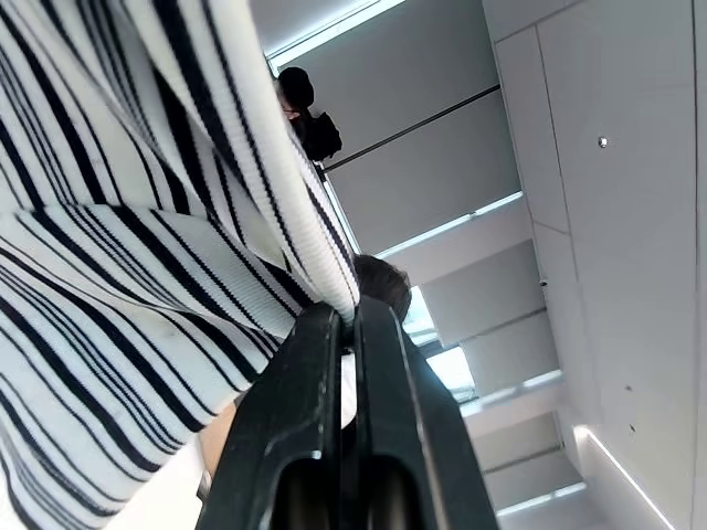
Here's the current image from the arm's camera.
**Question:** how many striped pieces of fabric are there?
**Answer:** just one

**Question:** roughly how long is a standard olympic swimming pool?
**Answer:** 50 metres

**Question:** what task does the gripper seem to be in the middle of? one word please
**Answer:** folding

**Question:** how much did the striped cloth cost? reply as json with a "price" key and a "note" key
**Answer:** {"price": null, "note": "can't tell the price from a photo"}

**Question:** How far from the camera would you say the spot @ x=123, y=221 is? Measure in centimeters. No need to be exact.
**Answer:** Roughly 11 centimeters

